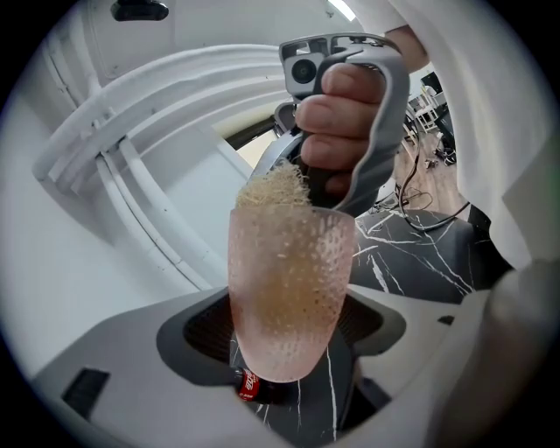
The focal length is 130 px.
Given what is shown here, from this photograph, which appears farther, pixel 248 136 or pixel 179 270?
pixel 248 136

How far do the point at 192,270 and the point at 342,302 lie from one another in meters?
0.702

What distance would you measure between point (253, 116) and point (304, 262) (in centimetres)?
168.4

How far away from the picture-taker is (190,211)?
75.3cm

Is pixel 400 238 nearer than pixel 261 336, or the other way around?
pixel 261 336

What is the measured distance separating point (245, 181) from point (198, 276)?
713 mm

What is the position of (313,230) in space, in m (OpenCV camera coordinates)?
(0.017, 0.004, 0.068)

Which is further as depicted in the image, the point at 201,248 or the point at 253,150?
the point at 253,150

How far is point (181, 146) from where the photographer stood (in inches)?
30.68

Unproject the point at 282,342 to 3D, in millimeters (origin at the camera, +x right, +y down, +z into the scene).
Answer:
(0, 80, 70)

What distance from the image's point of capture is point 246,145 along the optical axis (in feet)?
4.403

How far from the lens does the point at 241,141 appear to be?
1264 millimetres

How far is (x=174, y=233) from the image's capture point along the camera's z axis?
542 mm

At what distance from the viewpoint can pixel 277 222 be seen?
0.067 meters

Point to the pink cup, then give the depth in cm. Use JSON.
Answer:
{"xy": [288, 288], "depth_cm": 6.8}

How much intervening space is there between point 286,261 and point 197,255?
2.177 feet

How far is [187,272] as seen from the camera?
1.782ft

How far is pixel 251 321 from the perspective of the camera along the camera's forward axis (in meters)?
0.073

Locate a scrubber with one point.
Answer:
(271, 189)
